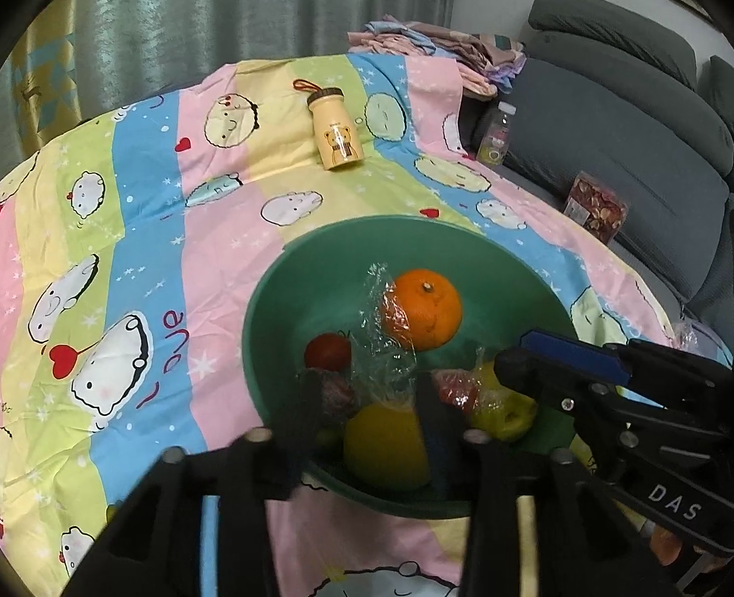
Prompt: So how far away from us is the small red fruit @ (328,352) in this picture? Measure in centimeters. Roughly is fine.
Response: 20 cm.

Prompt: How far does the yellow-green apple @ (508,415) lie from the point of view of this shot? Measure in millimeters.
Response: 152 mm.

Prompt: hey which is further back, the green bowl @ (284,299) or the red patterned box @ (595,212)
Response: The red patterned box.

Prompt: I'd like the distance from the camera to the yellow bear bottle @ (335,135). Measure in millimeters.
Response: 415 mm.

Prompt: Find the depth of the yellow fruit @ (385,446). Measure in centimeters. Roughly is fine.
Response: 14 cm.

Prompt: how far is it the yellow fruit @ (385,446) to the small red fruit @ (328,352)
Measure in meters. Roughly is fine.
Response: 0.08 m.

